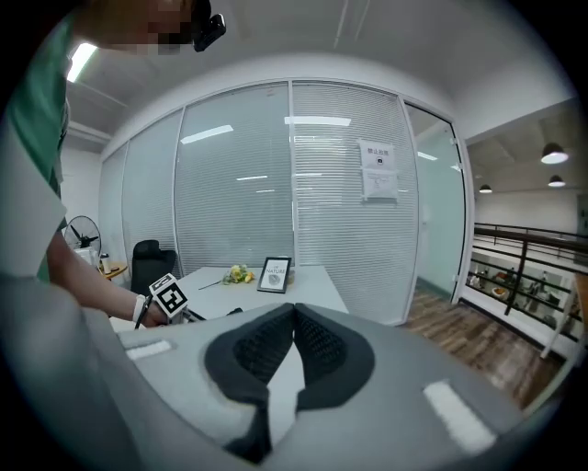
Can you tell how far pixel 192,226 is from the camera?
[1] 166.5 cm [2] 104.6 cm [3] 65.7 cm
[2] 104.6 cm
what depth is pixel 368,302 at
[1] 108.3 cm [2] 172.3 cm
[1] 108.3 cm
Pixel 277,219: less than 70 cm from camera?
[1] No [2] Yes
[1] No
